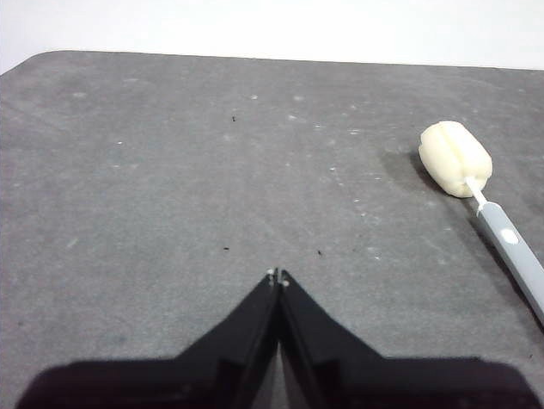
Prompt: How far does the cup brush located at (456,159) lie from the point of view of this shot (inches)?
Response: 14.1 inches

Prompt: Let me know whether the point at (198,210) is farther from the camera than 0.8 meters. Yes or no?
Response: no

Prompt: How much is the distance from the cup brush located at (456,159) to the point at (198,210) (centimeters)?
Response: 23.8 centimeters

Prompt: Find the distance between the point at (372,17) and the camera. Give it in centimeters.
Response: 66.0 centimeters

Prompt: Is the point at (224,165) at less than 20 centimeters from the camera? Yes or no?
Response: no

